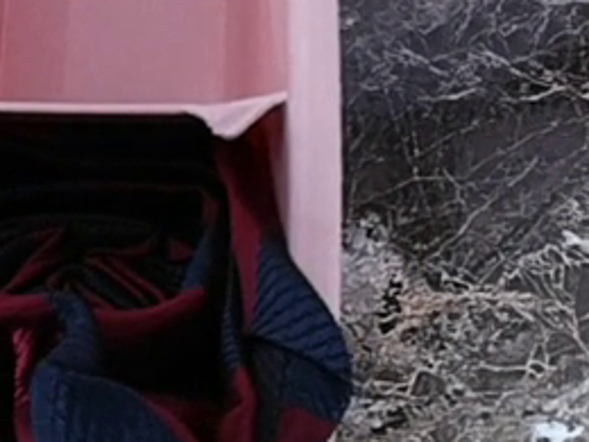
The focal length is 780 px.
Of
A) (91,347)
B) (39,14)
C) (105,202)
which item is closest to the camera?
(91,347)

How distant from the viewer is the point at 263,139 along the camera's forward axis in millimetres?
96

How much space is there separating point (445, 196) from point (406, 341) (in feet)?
0.109

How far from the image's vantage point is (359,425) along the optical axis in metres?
0.172

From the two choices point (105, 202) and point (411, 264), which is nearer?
point (105, 202)

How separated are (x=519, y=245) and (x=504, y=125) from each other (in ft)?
0.090

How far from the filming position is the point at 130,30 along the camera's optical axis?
0.158m

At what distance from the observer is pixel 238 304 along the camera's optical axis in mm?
86

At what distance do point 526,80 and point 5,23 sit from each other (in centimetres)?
11.9

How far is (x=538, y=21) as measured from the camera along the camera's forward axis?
17.4 cm

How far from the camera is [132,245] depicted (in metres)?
0.099

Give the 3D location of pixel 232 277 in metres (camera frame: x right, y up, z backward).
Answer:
(-0.007, -0.006, -0.087)

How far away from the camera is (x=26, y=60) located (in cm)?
15.6

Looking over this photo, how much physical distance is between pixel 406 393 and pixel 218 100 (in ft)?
0.254

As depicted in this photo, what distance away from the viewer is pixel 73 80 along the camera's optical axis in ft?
0.517

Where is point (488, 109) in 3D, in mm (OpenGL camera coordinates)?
(45, 24, -173)

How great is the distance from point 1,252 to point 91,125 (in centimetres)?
2.1

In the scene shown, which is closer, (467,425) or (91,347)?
(91,347)

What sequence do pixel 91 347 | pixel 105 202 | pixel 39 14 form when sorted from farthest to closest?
pixel 39 14 → pixel 105 202 → pixel 91 347

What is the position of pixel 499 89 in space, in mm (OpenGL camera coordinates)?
(48, 29, -174)

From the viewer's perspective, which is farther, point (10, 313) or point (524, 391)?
point (524, 391)

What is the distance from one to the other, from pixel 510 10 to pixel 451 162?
0.127ft

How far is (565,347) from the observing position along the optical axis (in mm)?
176
